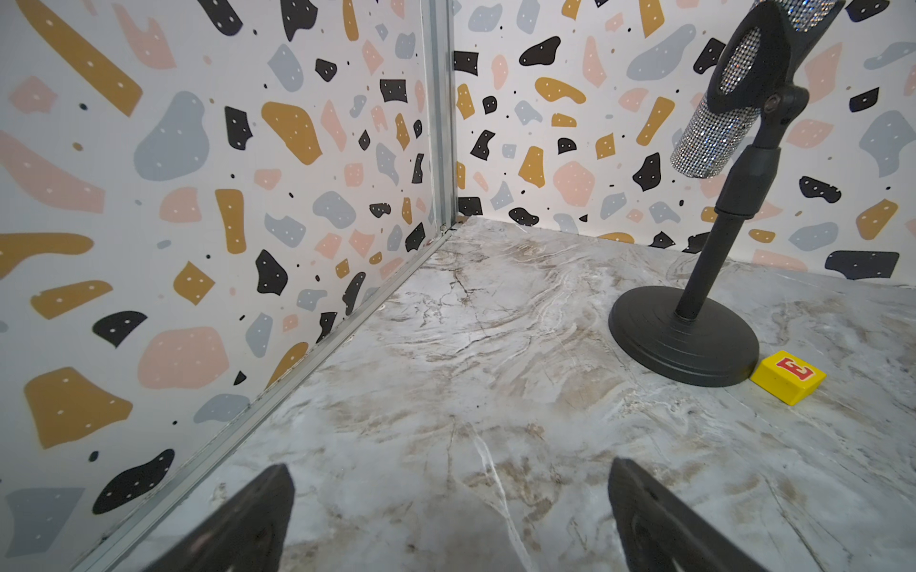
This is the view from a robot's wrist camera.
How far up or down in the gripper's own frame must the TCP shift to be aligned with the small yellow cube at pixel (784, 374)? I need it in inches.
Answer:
2.5 in down.
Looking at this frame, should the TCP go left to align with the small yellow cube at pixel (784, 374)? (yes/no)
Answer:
No.
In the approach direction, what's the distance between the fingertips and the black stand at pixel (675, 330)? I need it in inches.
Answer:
Approximately 6.8 in.
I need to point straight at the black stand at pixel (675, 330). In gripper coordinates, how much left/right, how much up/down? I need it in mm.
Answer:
195 mm right, 56 mm down.
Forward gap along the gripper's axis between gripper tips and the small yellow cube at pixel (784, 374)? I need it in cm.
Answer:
Approximately 12.5 cm.
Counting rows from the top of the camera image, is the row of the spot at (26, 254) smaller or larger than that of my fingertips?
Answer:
Smaller.
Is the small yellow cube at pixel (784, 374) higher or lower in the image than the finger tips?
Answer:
Higher.
